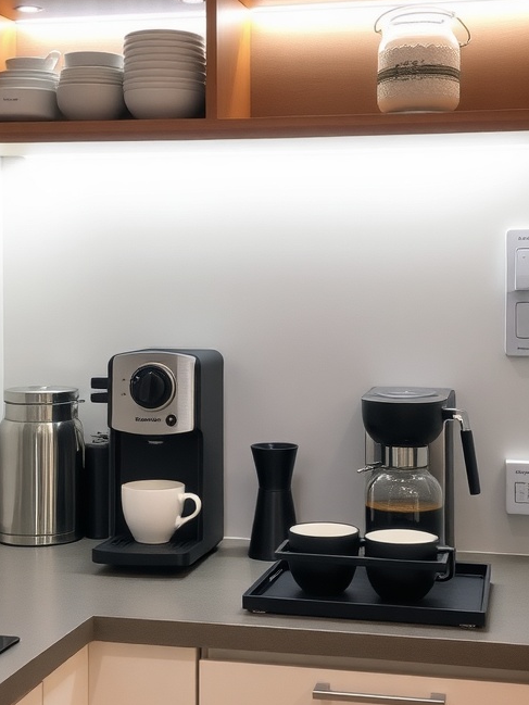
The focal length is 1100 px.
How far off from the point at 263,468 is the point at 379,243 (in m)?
0.49

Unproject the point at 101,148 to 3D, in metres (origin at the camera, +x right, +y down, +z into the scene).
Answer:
(-0.31, -0.39, 2.12)

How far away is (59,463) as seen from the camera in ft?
6.95

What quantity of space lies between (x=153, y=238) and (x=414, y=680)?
3.51 ft

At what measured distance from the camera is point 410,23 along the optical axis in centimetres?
188

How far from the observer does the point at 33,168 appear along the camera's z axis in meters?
2.29

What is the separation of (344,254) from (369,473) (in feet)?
1.40

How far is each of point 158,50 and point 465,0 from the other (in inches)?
23.0

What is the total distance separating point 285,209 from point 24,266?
0.57 meters

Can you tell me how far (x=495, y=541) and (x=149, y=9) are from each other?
1.22 meters

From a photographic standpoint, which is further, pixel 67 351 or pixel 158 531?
pixel 67 351

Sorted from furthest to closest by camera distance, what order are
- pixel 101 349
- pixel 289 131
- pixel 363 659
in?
pixel 101 349 > pixel 289 131 > pixel 363 659

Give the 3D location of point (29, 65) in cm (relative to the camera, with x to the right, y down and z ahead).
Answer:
(-44, -53, 204)

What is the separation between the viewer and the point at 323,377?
7.16 ft

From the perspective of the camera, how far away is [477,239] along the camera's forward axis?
211 centimetres

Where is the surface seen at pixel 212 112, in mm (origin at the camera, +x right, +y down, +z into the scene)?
(-91, -420, 1925)

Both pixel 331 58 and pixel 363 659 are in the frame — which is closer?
pixel 363 659

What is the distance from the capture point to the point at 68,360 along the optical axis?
2.30m

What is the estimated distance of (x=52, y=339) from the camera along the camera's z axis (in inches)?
90.8

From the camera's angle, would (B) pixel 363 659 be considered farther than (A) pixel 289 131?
No

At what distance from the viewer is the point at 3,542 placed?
6.93 feet

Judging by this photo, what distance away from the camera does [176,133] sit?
76.5 inches

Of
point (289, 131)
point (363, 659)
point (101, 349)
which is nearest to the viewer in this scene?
point (363, 659)
